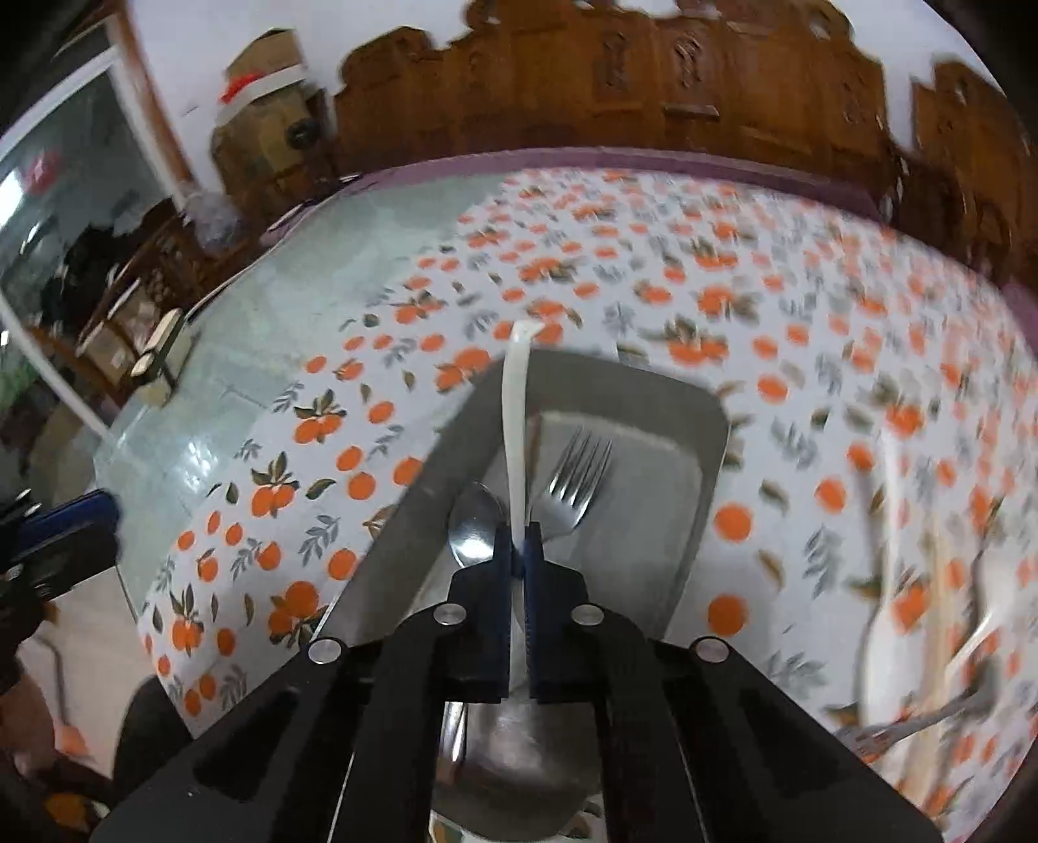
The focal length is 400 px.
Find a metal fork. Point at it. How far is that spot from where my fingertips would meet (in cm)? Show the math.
Where the fingertips would meet: pixel (519, 547), depth ~ 12.9 cm
Metal fork: pixel (564, 502), depth ~ 20.7 cm
Forward = object depth - fingertip depth = 20.7 - 12.9 = 7.8 cm
Right of the fingertips ~ 2.4 cm
Down from the fingertips ~ -0.3 cm
Distance = sqrt(forward**2 + right**2 + down**2) = sqrt(7.8**2 + 2.4**2 + (-0.3)**2) = 8.2 cm
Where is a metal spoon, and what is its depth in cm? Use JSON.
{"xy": [473, 519], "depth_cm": 19.2}
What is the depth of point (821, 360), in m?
0.226
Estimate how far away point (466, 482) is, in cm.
21.1
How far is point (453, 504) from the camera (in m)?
0.203
